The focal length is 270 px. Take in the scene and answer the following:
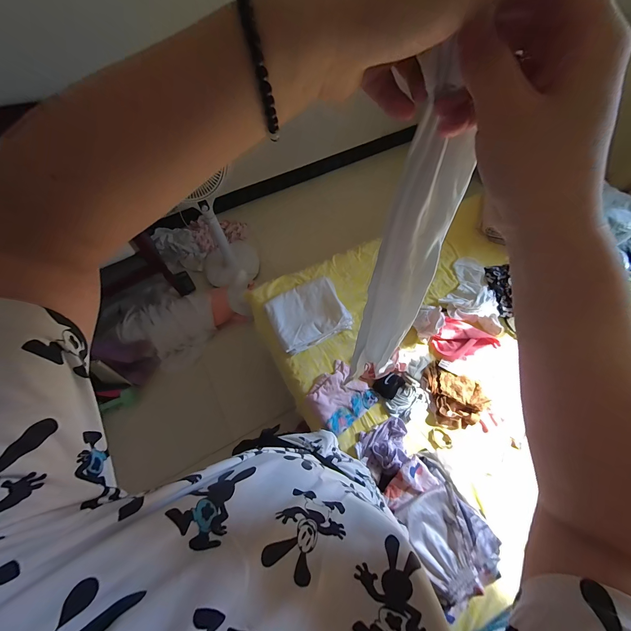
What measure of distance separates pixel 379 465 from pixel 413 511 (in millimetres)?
147

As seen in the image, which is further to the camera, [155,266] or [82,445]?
[155,266]

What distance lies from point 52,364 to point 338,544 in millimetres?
243

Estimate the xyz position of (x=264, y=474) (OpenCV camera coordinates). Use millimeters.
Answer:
(-47, 146, 252)

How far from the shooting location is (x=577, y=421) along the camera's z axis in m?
0.180

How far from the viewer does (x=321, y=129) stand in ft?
5.904

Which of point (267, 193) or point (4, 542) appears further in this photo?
point (267, 193)

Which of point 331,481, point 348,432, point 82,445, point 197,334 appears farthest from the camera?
point 197,334

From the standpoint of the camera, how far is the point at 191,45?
130 mm

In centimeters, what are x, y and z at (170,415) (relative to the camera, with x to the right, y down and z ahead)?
(-72.3, 49.7, 136.4)

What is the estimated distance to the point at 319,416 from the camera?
0.867 meters

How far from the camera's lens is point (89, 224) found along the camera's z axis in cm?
17.0

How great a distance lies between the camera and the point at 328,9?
0.118 metres

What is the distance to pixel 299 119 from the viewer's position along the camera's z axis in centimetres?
177.0

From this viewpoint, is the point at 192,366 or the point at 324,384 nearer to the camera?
the point at 324,384

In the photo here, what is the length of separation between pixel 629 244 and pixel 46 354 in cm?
162.1

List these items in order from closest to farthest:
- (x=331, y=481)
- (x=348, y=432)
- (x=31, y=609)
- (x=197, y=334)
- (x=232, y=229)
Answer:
(x=31, y=609) → (x=331, y=481) → (x=348, y=432) → (x=197, y=334) → (x=232, y=229)

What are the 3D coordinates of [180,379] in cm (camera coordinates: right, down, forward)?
(-70.7, 33.3, 143.0)

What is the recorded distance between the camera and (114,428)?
1.273 meters

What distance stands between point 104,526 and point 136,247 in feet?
4.380

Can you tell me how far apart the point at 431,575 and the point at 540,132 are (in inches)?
33.83

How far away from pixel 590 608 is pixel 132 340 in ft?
5.383

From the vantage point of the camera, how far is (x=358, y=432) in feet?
2.852
